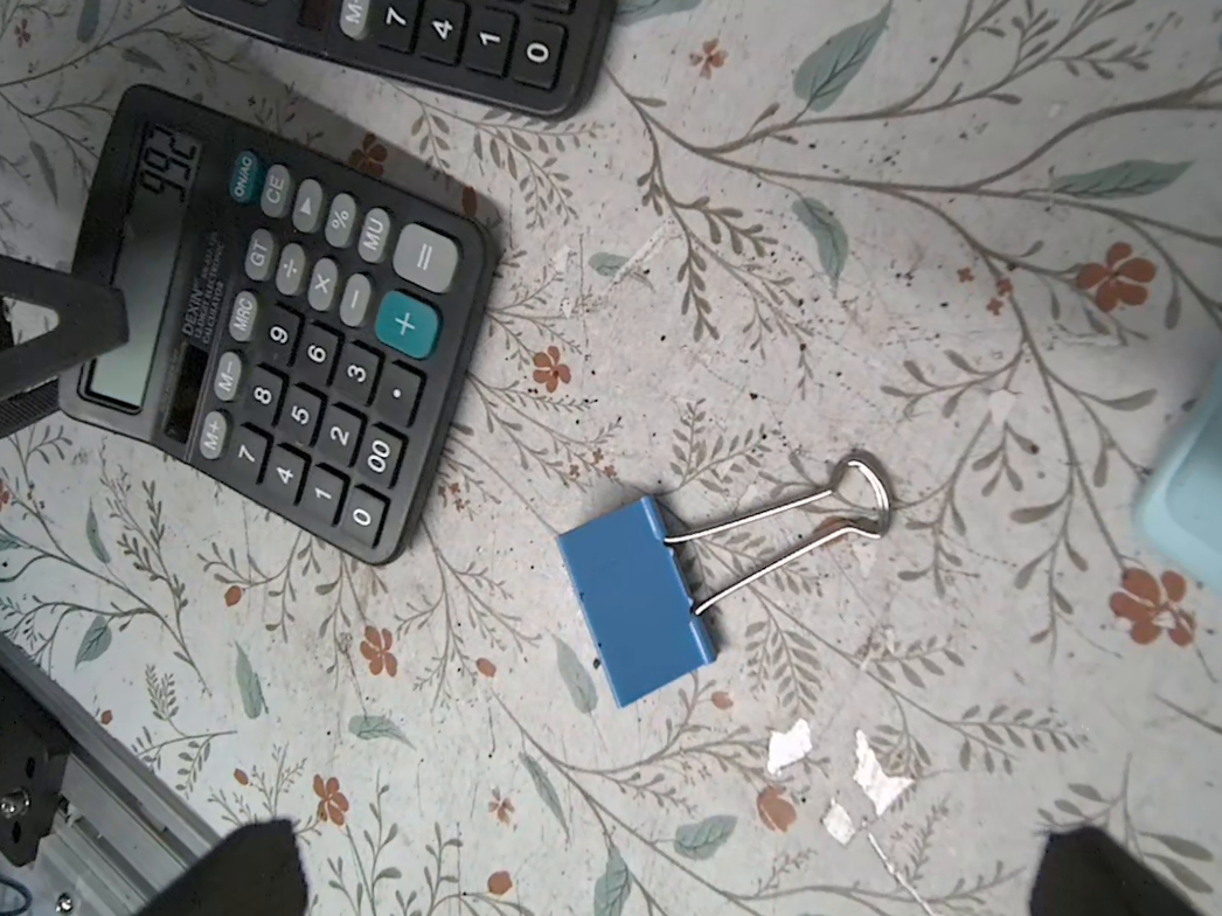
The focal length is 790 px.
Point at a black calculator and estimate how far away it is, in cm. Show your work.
Position in the image: (307, 283)
Endpoints: (202, 469), (333, 160)
Size in pixels = √((333 - 202)² + (469 - 160)²) = 336 px
Actual size ≈ 12.2 cm
Depth = focal length · actual size / size in pixels = 790 · 12.2 / 336 = 28.7 cm
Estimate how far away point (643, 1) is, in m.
0.243
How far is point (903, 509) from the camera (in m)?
0.219
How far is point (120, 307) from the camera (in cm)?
22.5
